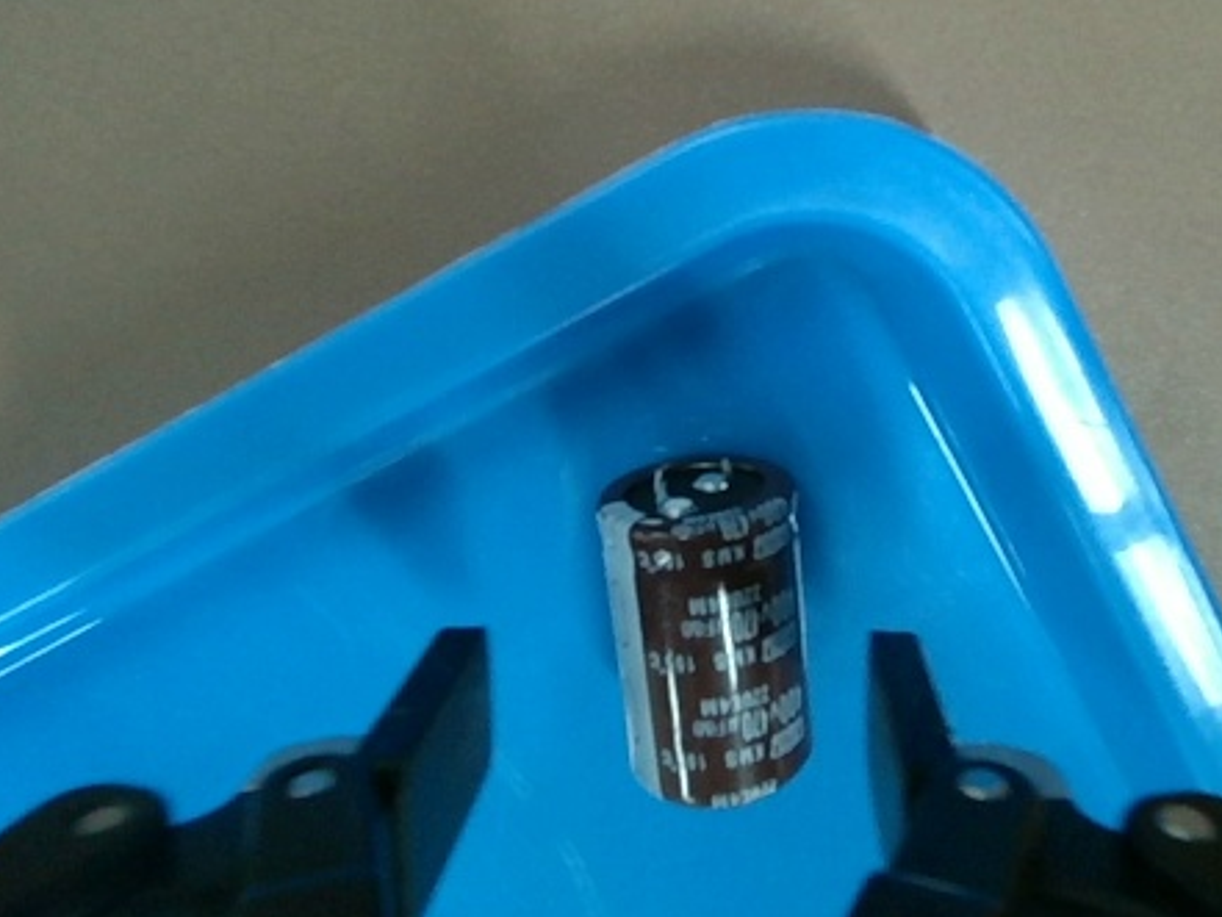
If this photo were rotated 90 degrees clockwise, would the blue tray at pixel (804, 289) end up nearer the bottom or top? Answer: bottom
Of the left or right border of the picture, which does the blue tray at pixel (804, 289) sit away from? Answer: left
